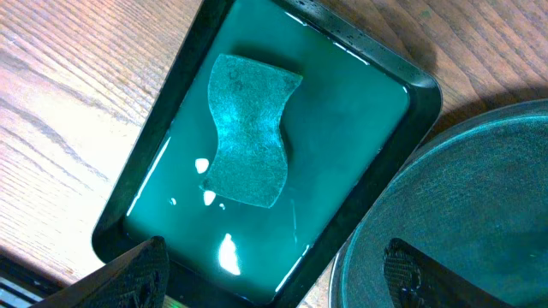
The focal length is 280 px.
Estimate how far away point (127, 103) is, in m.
0.250
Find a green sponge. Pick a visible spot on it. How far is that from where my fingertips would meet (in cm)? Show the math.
Where the fingertips would meet: pixel (273, 252), depth ≈ 9.5 cm
Green sponge: pixel (252, 86), depth ≈ 21.1 cm
Ahead = object depth - fingertip depth = 21.1 - 9.5 = 11.6 cm
Right of the fingertips ≈ -1.7 cm
Down from the fingertips ≈ -8.5 cm
Total distance = √(ahead² + right² + down²) = √(11.6² + (-1.7)² + (-8.5)²) = 14.5 cm
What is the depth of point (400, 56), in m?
0.197
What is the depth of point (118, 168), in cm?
26.5
